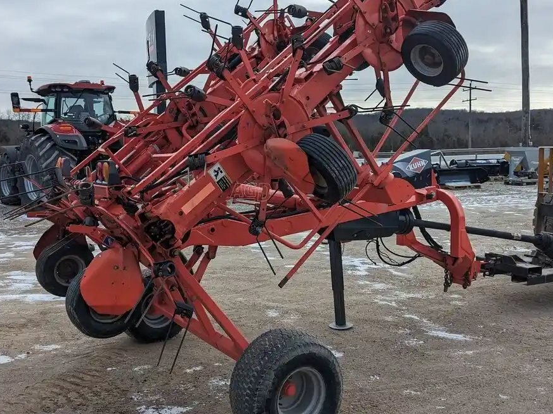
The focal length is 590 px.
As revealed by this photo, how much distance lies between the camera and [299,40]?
3.56m

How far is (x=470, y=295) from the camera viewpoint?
6.67m

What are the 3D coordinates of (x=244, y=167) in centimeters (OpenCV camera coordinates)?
(-19, -24, 354)

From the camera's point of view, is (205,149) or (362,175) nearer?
(205,149)

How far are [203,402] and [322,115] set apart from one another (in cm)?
209

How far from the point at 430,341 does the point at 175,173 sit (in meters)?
2.88

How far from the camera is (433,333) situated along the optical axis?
5.40 m

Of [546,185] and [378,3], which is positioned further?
[546,185]

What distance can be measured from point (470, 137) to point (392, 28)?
1419 inches

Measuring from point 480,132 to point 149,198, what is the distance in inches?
2320

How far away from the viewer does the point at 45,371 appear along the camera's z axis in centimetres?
445

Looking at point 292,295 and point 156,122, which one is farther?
point 292,295

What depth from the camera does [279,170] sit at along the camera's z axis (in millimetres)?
3452

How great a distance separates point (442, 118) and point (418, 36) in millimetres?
49157

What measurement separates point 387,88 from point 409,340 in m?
2.27

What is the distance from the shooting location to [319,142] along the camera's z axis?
3.45m

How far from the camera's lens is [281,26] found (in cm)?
508

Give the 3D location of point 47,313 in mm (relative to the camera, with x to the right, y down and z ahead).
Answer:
(-2311, 1069, 5876)

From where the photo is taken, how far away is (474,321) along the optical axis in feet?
18.9

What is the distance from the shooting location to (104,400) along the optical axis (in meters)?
4.00

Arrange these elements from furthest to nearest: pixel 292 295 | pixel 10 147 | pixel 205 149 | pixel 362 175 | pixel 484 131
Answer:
1. pixel 484 131
2. pixel 10 147
3. pixel 292 295
4. pixel 362 175
5. pixel 205 149

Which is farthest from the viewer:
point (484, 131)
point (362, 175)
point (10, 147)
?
point (484, 131)

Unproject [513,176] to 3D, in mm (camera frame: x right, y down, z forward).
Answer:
(8170, -1051, 20778)
